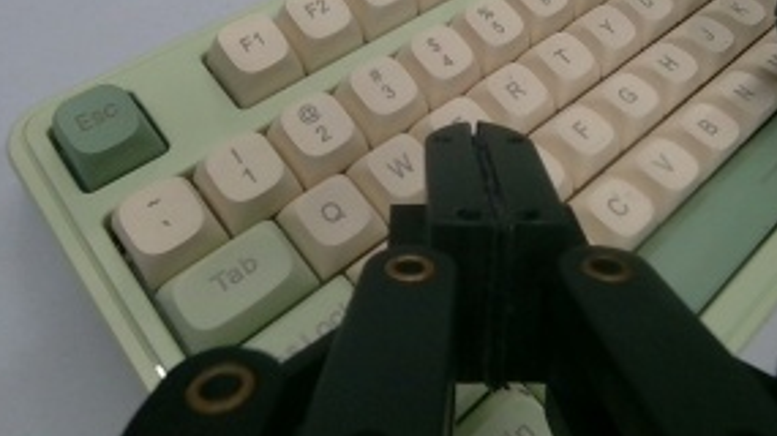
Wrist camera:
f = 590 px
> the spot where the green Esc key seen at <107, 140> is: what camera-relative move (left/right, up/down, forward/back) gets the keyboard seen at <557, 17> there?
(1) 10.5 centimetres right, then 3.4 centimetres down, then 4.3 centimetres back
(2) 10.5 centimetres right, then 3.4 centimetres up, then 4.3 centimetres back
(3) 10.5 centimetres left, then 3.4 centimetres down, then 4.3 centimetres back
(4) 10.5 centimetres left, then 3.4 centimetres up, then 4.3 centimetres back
3
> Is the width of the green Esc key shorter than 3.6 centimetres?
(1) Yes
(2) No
1
